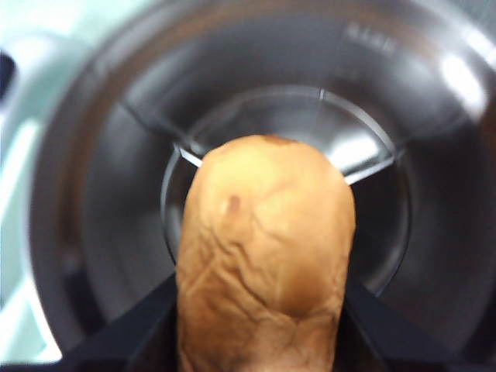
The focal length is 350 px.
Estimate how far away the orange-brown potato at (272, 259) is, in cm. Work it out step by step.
Real size ≈ 4.1 cm
Edges: (180, 247), (347, 270)
Size in pixels = √((347 - 180)² + (270 - 247)²) = 169 px
Distance = focal length × real size / size in pixels = 350 × 4.1 / 169 = 8.5 cm
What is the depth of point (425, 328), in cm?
13.0
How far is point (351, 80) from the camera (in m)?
0.19
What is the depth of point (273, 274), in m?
0.07
